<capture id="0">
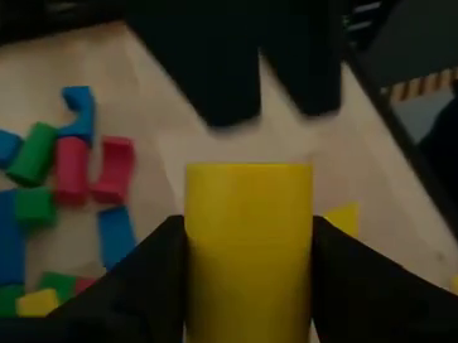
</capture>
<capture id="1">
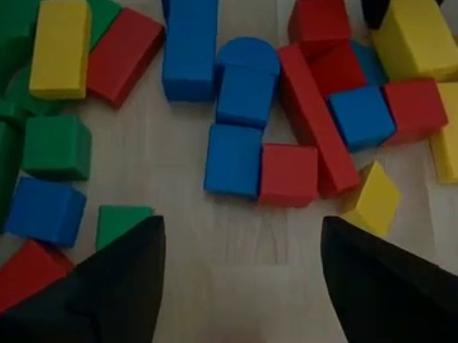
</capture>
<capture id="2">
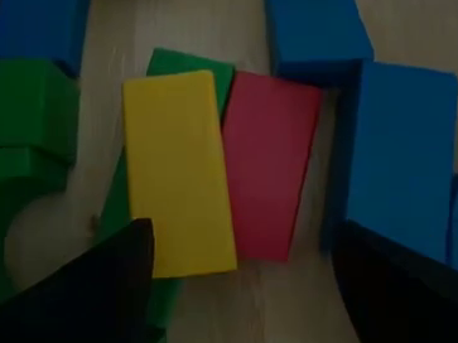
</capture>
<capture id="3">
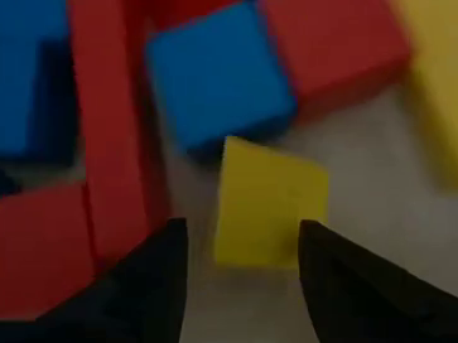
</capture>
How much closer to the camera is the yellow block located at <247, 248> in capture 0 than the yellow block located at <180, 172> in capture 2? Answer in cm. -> 3.7
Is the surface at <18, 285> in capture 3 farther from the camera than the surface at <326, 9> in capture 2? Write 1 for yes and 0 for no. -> 0
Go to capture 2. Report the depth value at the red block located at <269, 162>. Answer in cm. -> 13.5
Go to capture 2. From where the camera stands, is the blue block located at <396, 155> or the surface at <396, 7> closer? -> blue block located at <396, 155>
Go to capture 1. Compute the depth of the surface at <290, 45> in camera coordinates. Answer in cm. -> 26.9
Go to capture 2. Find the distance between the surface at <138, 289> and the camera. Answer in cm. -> 8.8
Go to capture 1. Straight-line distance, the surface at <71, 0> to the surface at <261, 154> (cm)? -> 14.9
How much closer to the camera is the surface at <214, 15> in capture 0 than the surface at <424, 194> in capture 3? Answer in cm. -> 4.2
